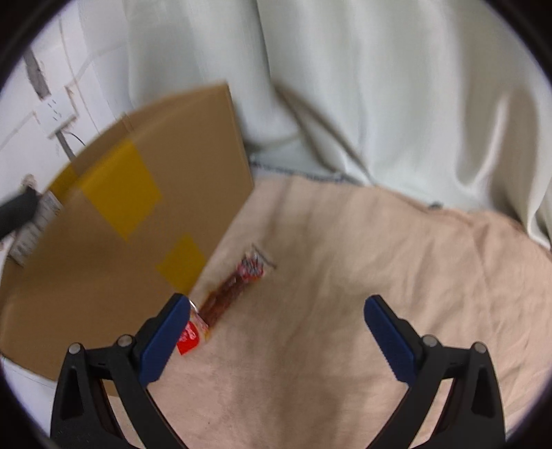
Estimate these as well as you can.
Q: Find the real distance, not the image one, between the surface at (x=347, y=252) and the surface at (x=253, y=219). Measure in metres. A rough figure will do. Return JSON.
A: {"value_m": 0.12}
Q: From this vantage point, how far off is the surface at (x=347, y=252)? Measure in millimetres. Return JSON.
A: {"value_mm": 215}
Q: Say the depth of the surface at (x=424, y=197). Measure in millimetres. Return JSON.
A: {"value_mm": 241}
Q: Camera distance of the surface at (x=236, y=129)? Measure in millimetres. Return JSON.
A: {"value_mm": 226}
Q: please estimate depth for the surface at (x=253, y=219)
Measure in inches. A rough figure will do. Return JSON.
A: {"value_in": 10}
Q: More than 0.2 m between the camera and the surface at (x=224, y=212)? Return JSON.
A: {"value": true}
